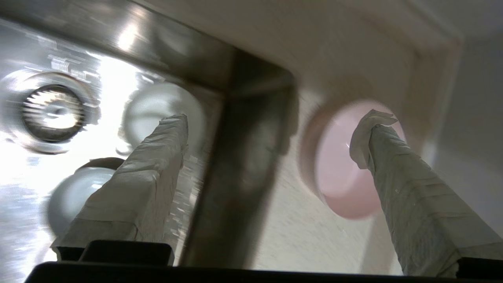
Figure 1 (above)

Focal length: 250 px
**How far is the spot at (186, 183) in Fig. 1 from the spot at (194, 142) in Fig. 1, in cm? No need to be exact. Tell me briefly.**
I get 8 cm.

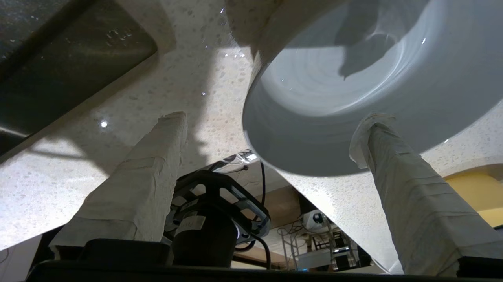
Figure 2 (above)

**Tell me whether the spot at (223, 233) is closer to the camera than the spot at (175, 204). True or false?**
True.

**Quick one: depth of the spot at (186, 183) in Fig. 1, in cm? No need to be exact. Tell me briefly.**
It's 46 cm away.

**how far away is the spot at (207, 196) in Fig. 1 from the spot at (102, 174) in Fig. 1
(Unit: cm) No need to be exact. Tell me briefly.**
17 cm

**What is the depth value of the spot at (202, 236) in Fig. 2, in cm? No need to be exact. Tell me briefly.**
It's roughly 33 cm from the lens.

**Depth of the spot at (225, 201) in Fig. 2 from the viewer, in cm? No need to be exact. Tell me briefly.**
Its depth is about 37 cm.

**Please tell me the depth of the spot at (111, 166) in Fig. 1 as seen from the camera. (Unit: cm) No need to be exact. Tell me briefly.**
It's 40 cm away.

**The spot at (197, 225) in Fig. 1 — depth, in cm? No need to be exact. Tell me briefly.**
Roughly 45 cm from the viewpoint.

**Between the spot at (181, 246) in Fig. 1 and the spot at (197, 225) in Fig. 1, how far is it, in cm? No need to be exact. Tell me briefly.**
Looks like 5 cm.

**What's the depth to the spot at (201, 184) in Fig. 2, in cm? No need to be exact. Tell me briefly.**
It's roughly 38 cm from the lens.

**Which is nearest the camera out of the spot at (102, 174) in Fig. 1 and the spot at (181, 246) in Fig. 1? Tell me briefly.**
The spot at (102, 174) in Fig. 1 sits closer.

